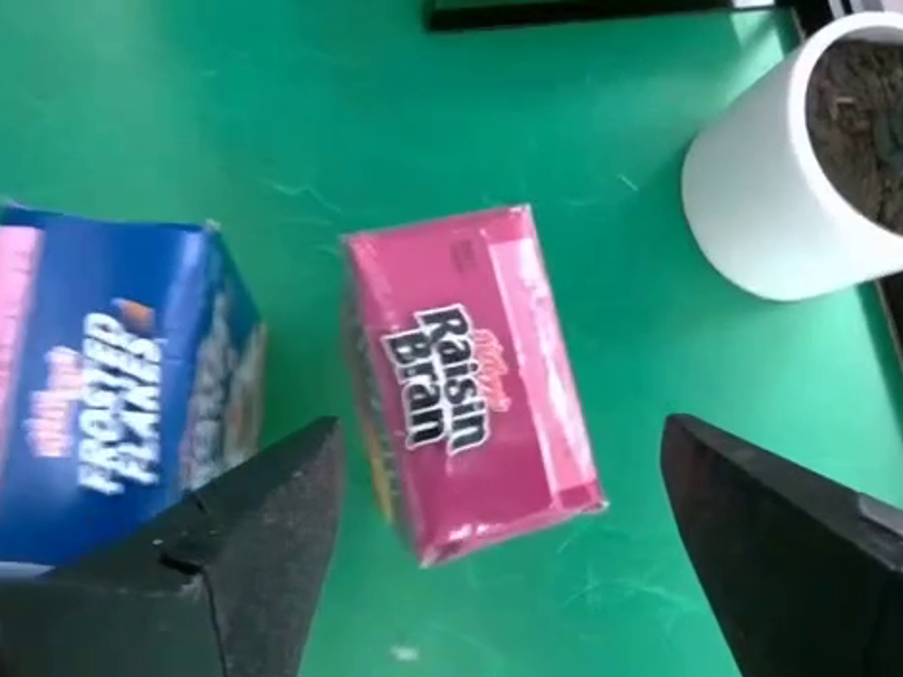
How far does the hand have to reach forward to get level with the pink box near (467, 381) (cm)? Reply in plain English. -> Depth-wise, along the approach, the pink box near (467, 381) lies in front of the fingers by 2.2 centimeters.
